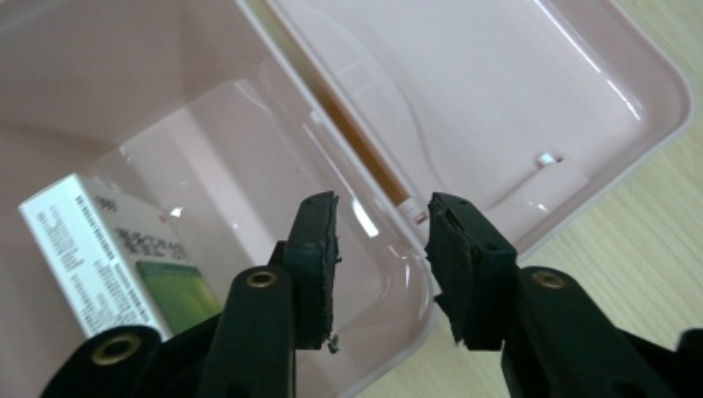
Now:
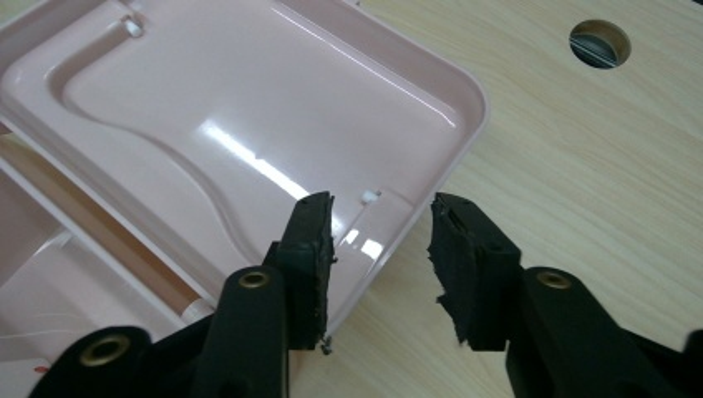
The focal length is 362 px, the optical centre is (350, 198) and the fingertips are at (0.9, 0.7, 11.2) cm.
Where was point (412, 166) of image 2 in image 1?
[591, 145]
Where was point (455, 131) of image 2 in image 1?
[638, 125]
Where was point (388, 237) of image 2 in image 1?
[560, 202]
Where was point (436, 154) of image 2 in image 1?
[615, 140]
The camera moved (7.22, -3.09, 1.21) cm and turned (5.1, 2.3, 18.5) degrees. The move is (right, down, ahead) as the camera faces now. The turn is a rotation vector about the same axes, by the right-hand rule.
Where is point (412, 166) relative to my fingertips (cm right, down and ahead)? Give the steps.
Same point in image 1: (591, 145)
Lens distortion: small
Without the rotation = (591, 145) rotated by (-5.1, -2.3, -18.5) degrees = (544, 110)
Shift in x = 544 - 412 = 132 px
Pixels from centre = 544 - 350 = 194 px
Depth = (focal length * move right - pixels from centre * move ahead) / shift = (362 * 7.22 - 194 * 1.21) / 132 = (2613.64 - 234.74) / 132 = 2378.9 / 132 = 18.0 cm
Right of the camera = (x - centre x) * depth / focal length = (412 - 350) * 18.0 / 362 = 3.1 cm
Down from the camera = (y - centre y) * depth / focal length = (166 - 198) * 18.0 / 362 = -1.6 cm
From the fingertips = (right, down, depth) - fingertips = (3.1, -1.6, 18.0) - (0.9, 0.7, 11.2) = (2.2, -2.3, 6.8) cm
Between the fingers? no
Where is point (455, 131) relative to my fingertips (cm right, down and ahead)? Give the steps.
Same point in image 1: (638, 125)
Lens distortion: small
Without the rotation = (638, 125) rotated by (-5.1, -2.3, -18.5) degrees = (578, 79)
Shift in x = 578 - 455 = 123 px
Pixels from centre = 578 - 350 = 228 px
Depth = (focal length * move right - pixels from centre * move ahead) / shift = (362 * 7.22 - 228 * 1.21) / 123 = (2613.64 - 275.88) / 123 = 2337.76 / 123 = 19.0 cm
Right of the camera = (x - centre x) * depth / focal length = (455 - 350) * 19.0 / 362 = 5.5 cm
Down from the camera = (y - centre y) * depth / focal length = (131 - 198) * 19.0 / 362 = -3.5 cm
From the fingertips = (right, down, depth) - fingertips = (5.5, -3.5, 19.0) - (0.9, 0.7, 11.2) = (4.6, -4.2, 7.8) cm
Between the fingers? no
